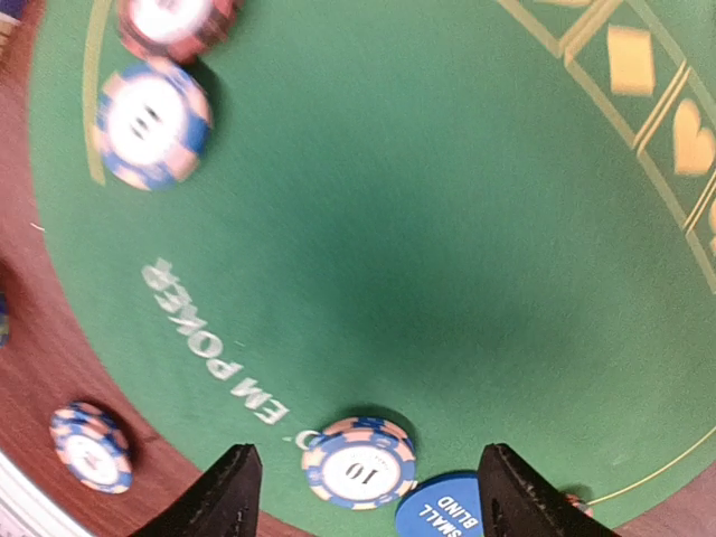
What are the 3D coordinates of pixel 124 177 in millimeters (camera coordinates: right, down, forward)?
(-76, -28, 102)

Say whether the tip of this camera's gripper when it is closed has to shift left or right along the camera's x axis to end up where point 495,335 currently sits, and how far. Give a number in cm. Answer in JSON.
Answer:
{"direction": "right", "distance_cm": 4.4}

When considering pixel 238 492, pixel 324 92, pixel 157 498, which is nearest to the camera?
pixel 238 492

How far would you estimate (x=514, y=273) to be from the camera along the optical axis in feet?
0.402

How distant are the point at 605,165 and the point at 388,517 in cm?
16.9

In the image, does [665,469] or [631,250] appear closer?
[631,250]

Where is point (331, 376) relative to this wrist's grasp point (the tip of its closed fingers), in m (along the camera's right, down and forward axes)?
(-0.013, -0.016, 0.036)

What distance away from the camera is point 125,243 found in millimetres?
117

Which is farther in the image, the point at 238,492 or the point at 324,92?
the point at 324,92

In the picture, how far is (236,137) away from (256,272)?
4.4cm

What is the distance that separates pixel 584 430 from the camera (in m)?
0.137

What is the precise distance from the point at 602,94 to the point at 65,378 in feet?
0.820

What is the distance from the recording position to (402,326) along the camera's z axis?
125 mm

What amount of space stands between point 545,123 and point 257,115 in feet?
0.312

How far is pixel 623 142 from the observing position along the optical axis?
0.114m

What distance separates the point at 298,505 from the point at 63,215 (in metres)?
0.153

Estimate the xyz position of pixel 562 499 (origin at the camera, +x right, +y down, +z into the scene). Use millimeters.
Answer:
(41, 49, 61)

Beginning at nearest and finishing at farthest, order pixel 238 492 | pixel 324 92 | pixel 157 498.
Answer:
pixel 238 492 → pixel 324 92 → pixel 157 498

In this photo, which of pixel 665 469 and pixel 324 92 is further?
pixel 665 469

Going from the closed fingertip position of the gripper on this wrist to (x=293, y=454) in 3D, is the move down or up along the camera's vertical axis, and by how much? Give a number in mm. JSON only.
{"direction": "down", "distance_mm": 19}

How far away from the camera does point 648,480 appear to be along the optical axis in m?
0.149

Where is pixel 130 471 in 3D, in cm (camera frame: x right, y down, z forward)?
(-10.1, 8.9, 12.6)

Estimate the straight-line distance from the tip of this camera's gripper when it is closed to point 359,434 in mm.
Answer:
31

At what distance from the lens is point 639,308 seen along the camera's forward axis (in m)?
0.127

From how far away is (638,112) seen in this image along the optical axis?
0.112 m

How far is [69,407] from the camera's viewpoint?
12.4cm
